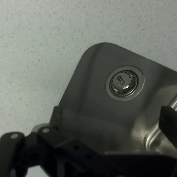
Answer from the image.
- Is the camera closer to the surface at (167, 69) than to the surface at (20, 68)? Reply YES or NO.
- NO
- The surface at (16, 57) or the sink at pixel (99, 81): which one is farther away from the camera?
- the sink at pixel (99, 81)
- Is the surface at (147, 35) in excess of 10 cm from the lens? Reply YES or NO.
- YES
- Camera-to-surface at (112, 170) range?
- about 7.5 cm
